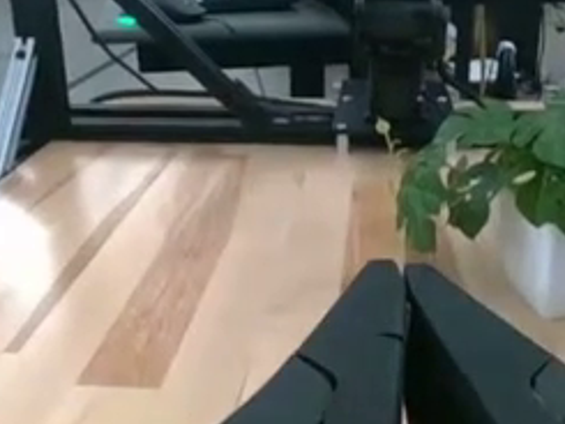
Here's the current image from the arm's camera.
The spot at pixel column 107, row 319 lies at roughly 47cm from the camera.
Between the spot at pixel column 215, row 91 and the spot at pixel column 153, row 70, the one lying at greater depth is the spot at pixel column 153, row 70.
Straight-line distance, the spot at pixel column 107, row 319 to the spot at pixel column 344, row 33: 69cm.
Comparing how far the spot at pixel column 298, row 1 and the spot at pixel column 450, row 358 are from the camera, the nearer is the spot at pixel column 450, row 358.
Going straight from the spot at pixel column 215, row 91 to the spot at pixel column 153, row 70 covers 15cm.
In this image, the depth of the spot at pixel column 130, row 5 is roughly 74cm.
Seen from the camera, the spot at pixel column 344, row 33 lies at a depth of 105cm.
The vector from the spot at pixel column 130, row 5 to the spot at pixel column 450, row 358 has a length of 71cm.
